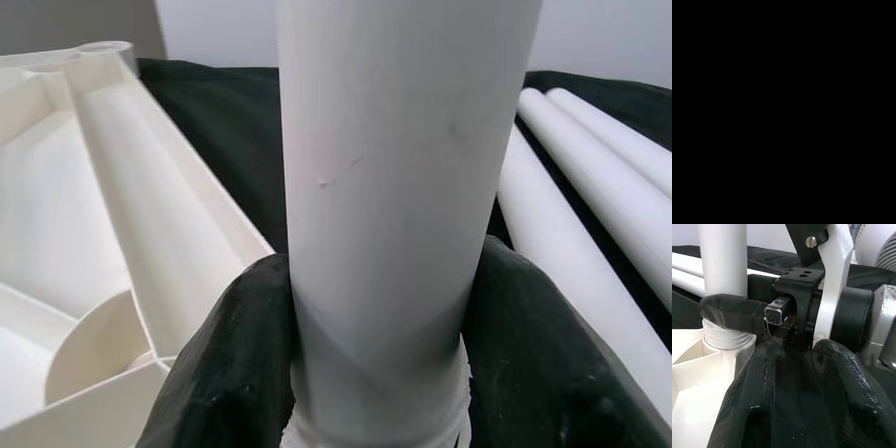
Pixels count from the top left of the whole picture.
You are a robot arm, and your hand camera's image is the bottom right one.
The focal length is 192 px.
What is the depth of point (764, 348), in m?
0.09
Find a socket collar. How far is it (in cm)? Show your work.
Pixel: (726, 340)
Endpoints: (703, 331), (745, 345)
Span in the image = √((745 − 703)² + (345 − 331)²) = 44 px
Physical span ≈ 3.9 cm
Distance = focal length × physical span ÷ span in the image = 192 × 3.9 ÷ 44 = 17.0 cm
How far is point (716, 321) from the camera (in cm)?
15.3
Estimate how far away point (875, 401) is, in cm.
5.7
